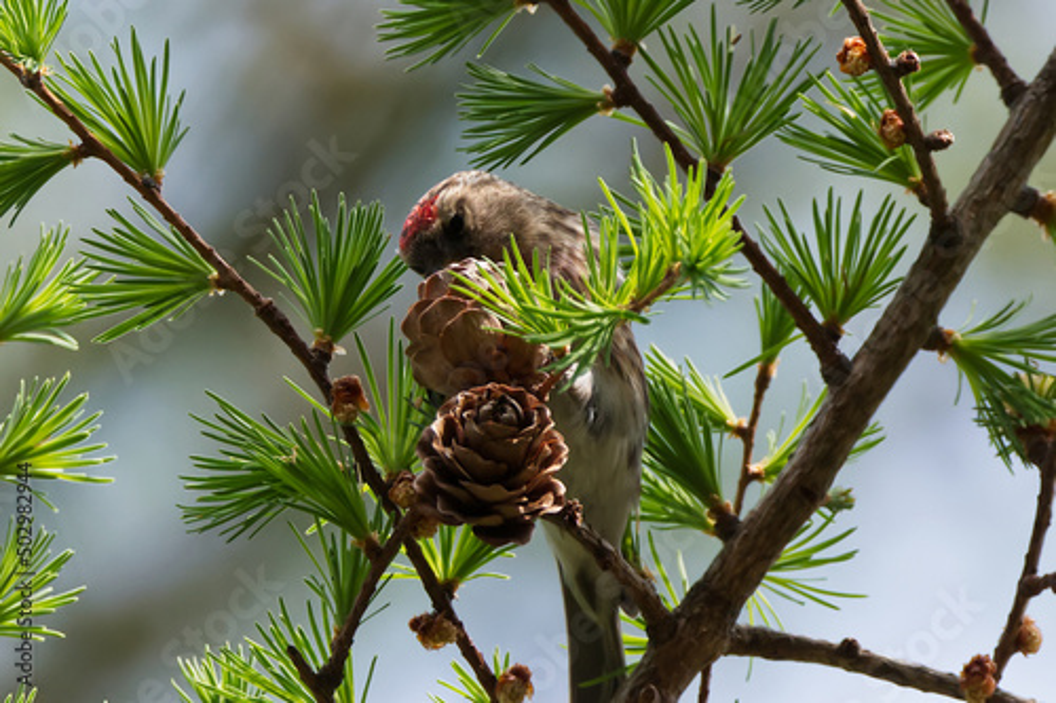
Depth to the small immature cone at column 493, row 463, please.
approx. 289 millimeters
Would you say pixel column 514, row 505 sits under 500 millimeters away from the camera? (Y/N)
Y
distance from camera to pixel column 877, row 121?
approx. 345 millimeters
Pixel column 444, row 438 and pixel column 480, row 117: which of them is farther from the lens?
pixel column 480, row 117
